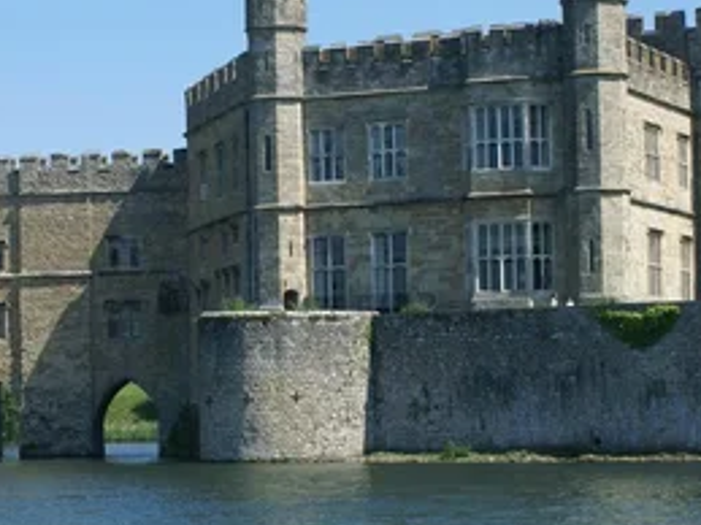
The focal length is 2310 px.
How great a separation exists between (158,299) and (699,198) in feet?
55.0

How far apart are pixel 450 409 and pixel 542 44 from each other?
30.9 ft

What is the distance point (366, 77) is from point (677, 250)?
921cm

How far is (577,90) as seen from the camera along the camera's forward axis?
56138mm

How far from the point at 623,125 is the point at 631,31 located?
660 cm

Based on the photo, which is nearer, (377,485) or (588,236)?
(377,485)

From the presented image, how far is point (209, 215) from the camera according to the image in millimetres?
64918

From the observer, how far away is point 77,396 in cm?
6921

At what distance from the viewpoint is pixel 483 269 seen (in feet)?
189

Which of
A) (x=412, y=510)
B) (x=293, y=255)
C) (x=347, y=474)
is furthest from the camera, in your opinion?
(x=293, y=255)

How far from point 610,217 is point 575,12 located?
197 inches

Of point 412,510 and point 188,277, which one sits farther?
point 188,277

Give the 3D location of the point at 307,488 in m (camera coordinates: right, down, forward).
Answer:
(-0.86, 4.50, 45.93)

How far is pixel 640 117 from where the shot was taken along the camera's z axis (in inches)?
2281

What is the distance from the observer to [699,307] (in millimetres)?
51800

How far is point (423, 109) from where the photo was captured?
5868cm

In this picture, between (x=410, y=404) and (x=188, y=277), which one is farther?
(x=188, y=277)

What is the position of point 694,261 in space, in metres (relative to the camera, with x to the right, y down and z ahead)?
(8.98, -0.03, 61.35)

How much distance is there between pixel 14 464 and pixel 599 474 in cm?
2304

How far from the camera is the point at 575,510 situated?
128 feet

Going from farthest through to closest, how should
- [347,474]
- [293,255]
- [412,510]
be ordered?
[293,255]
[347,474]
[412,510]

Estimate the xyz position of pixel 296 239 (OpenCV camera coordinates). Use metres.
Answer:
(-1.40, -0.59, 59.70)

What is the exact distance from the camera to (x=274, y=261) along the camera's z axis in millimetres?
59560
